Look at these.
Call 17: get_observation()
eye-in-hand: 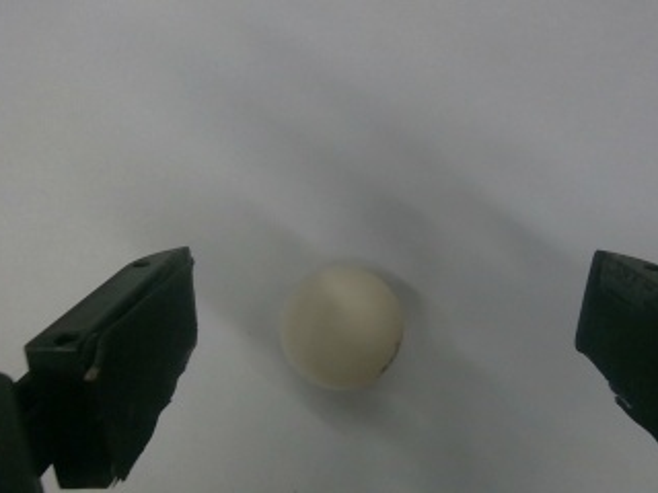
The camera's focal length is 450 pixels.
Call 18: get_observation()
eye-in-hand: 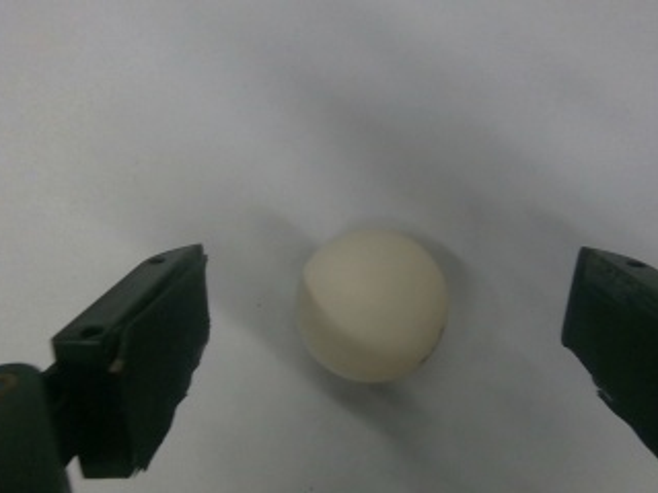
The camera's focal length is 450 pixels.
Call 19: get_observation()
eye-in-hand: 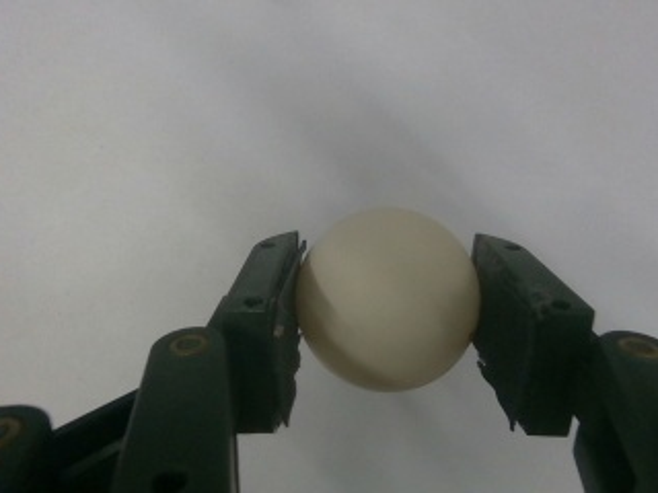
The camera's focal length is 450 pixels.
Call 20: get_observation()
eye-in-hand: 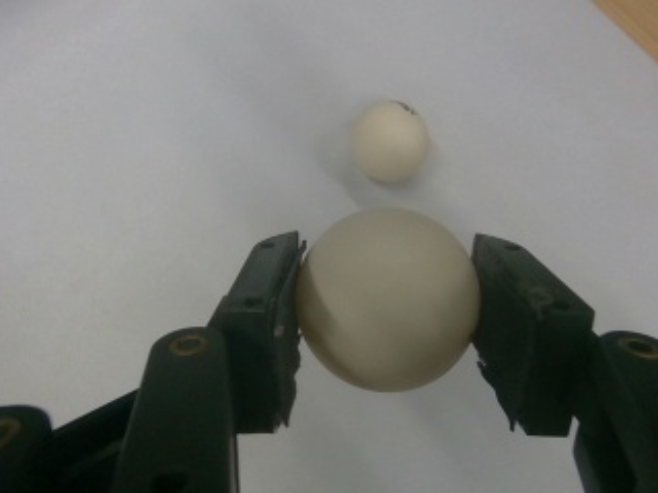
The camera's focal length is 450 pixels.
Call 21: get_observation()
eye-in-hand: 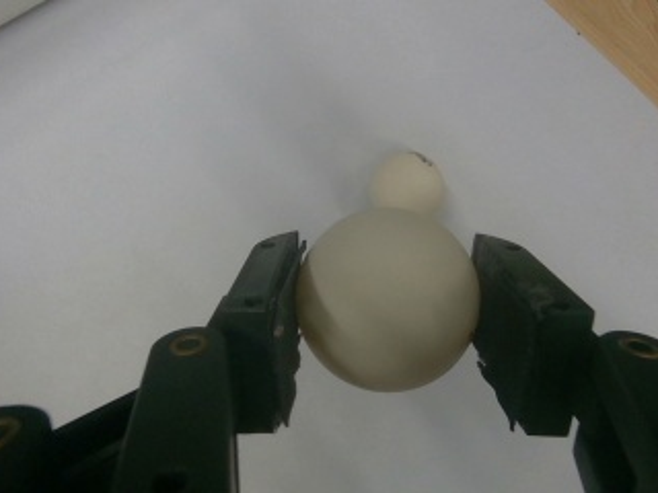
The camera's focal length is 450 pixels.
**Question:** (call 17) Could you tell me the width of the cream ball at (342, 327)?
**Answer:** approximately 35 mm

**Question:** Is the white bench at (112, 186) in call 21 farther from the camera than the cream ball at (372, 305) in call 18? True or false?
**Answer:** true

